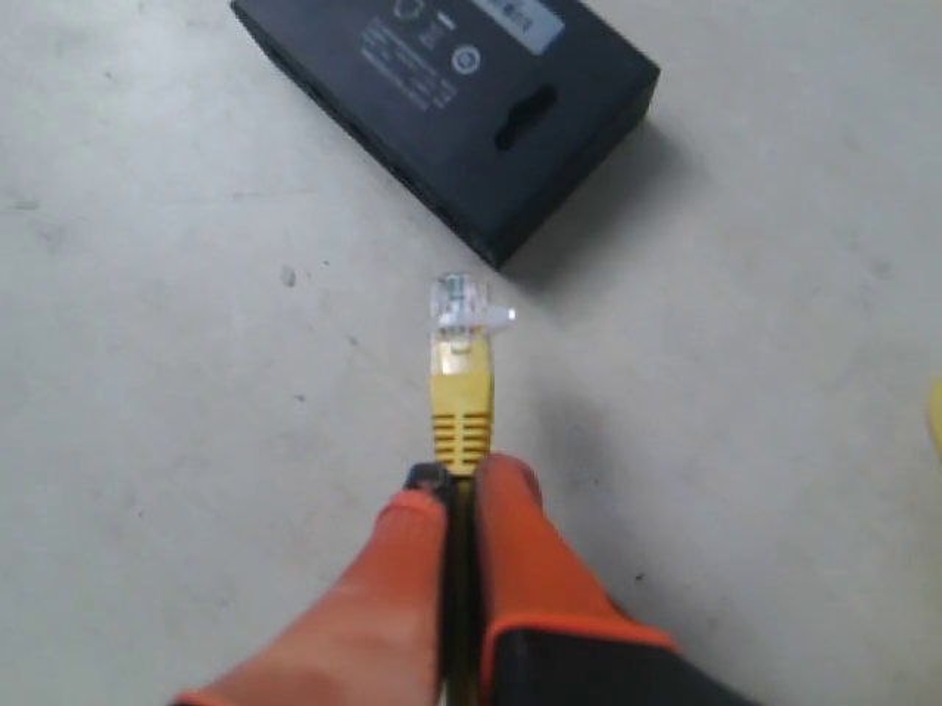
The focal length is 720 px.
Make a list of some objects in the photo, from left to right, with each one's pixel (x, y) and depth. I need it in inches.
1. yellow object: [461, 381], 4.8 in
2. black network switch box: [490, 112], 6.0 in
3. yellow object: [935, 409], 6.2 in

